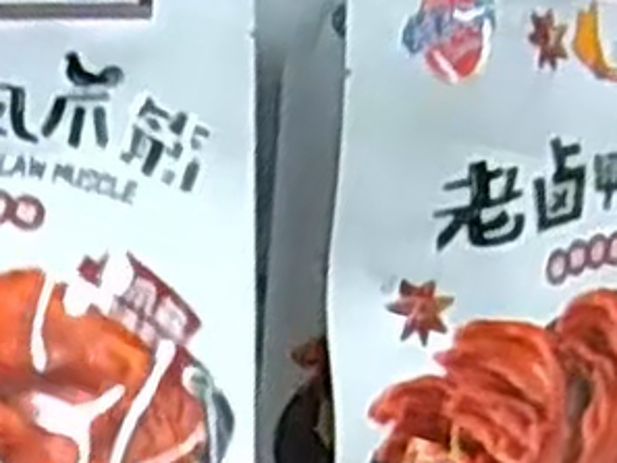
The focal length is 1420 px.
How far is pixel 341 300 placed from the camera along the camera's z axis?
0.422 metres

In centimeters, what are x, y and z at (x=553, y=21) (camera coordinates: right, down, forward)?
(7.3, -6.3, 44.0)

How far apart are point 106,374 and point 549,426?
157 mm

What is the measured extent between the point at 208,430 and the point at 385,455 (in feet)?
0.262

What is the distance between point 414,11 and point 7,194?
12.3cm

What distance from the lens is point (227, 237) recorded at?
395 mm

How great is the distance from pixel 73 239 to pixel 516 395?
153 mm

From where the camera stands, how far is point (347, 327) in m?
0.424

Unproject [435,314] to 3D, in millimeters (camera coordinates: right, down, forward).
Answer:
(37, 25, 433)

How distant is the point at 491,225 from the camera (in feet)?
1.397

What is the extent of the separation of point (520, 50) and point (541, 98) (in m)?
0.016

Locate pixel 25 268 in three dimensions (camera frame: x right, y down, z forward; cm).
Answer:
(-7.4, 1.0, 36.4)

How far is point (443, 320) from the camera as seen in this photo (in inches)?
17.13

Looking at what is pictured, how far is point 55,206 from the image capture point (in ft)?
1.231

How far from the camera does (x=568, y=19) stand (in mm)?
444

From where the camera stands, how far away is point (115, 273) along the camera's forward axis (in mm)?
376

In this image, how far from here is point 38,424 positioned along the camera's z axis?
354 mm

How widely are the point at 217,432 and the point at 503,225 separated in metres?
0.111
